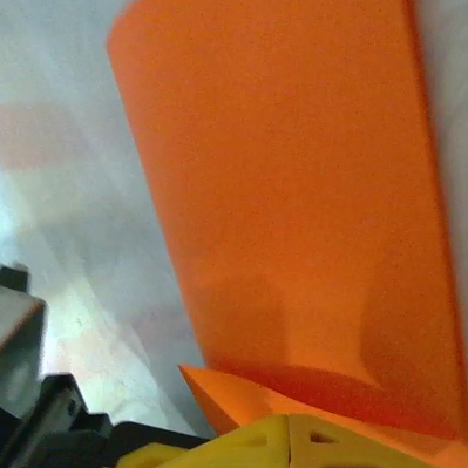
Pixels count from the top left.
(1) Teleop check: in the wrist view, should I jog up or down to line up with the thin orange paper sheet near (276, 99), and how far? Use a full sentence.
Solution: On the wrist cam picture, the thin orange paper sheet near (276, 99) is away from where the fingers aim, vertically, by 61 millimetres up.
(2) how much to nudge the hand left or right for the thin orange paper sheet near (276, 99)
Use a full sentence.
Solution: Seen from the wrist camera, the thin orange paper sheet near (276, 99) is offset from the fingertips by 3 millimetres left.
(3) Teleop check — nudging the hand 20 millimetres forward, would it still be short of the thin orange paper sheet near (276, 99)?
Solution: Yes
